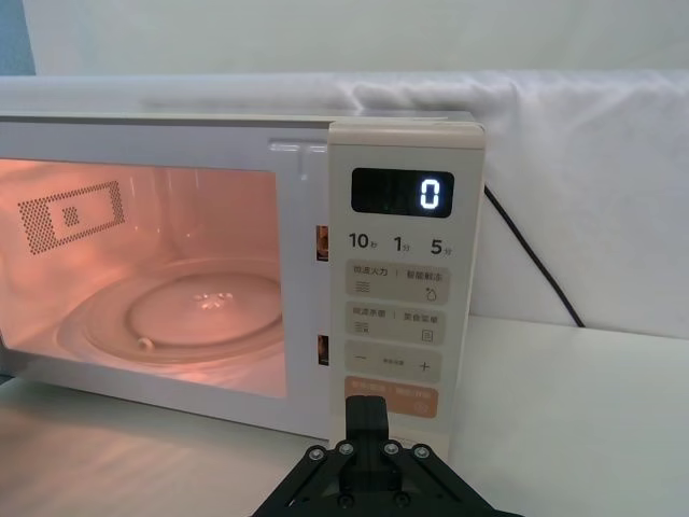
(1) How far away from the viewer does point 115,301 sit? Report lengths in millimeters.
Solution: 468 mm
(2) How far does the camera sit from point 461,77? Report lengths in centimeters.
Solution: 46.5 cm
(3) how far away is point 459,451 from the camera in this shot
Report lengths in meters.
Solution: 0.344 m
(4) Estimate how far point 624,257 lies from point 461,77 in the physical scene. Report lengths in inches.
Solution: 11.0 in
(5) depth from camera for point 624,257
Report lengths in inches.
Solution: 19.1 in
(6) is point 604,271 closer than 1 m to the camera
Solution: yes
